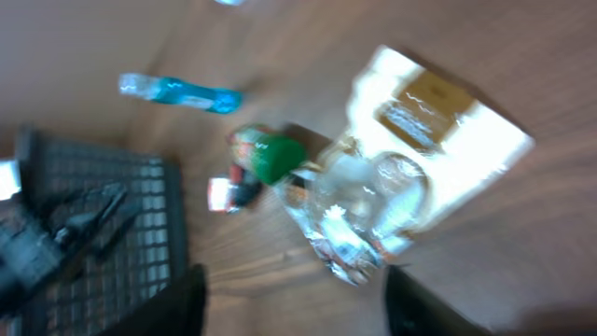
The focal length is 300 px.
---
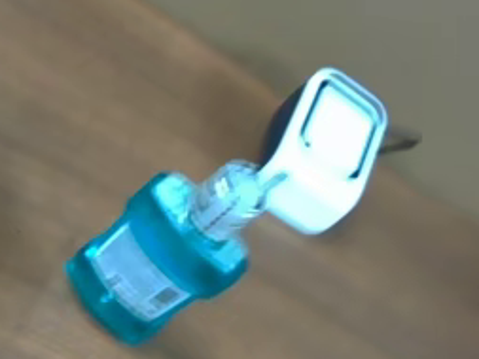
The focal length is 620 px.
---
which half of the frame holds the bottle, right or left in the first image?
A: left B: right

A: left

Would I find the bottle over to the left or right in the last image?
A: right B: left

B: left

